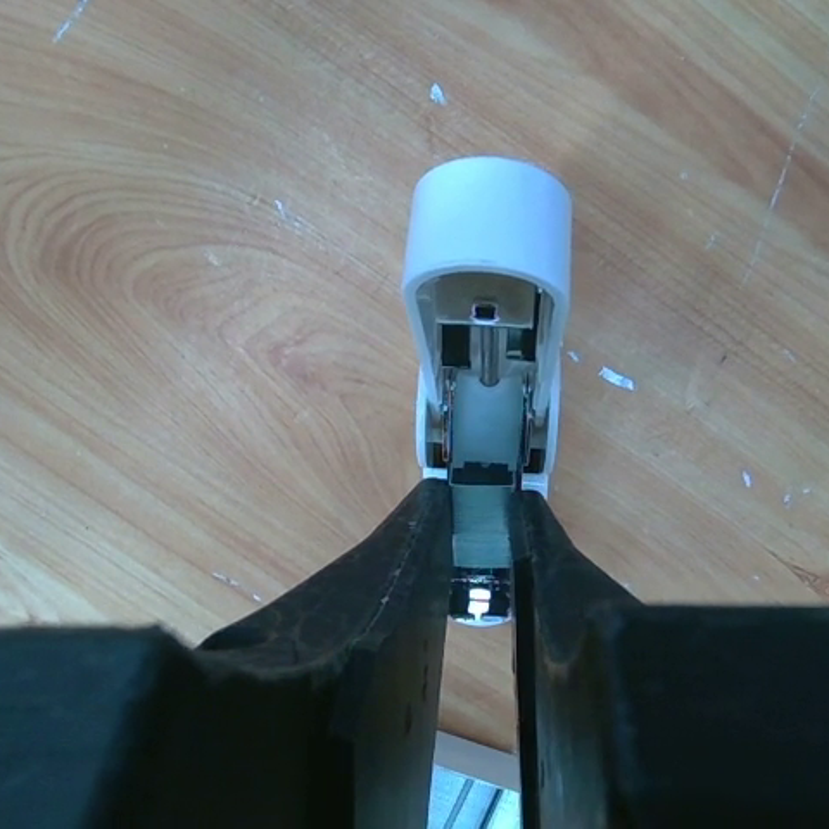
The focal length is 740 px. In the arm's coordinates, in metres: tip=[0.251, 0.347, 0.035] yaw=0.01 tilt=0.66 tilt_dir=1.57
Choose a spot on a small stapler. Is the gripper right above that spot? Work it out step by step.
Small stapler: pixel (489, 225)
Spot straight below the gripper: (479, 499)
Gap right in the picture: about 0.004 m
Gap up in the picture: about 0.052 m
Picture right, in the arm's axes = (cos(yaw), sin(yaw)) = (cos(0.01), sin(0.01)) = (1.000, 0.010)
Picture up, in the arm's axes = (-sin(yaw), cos(yaw)) = (-0.010, 1.000)
Move = gap right * picture right + gap up * picture up = 0.004 * (1.000, 0.010) + 0.052 * (-0.010, 1.000) = (0.003, 0.052) m
Target = tip + move = (0.251, 0.347) + (0.003, 0.052) = (0.254, 0.399) m
Distance to move = sqrt(0.003^2 + 0.052^2) = 0.052 m
Lined up (within 0.02 m)? 0.052 >= 0.02, so no
